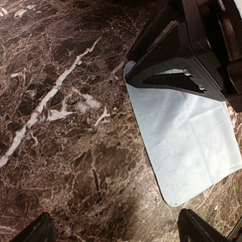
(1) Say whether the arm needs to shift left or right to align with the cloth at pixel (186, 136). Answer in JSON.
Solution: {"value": "right"}
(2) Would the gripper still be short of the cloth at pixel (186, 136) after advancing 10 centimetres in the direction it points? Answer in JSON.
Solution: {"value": false}
